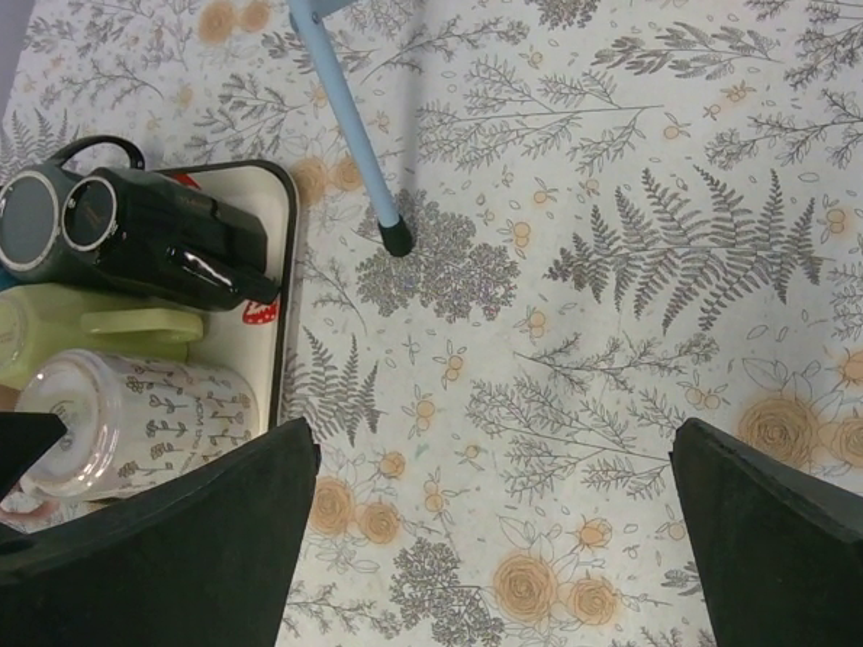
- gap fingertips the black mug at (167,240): 13.0 inches
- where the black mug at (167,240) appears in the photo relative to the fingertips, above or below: above
